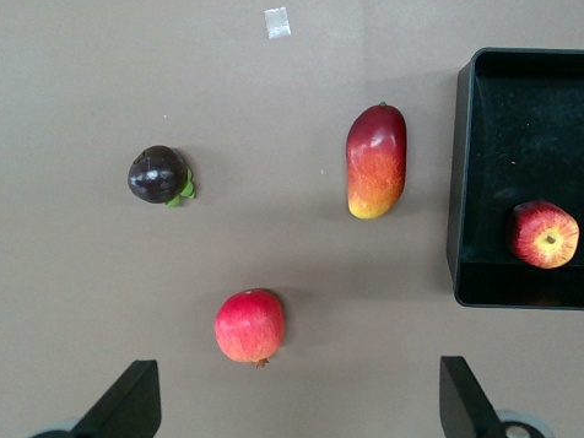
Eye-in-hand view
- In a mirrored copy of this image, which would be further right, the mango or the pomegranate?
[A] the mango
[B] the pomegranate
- B
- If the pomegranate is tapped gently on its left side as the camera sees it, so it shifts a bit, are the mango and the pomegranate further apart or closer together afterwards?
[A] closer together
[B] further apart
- A
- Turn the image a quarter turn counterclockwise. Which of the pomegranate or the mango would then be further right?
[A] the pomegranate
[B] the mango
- A
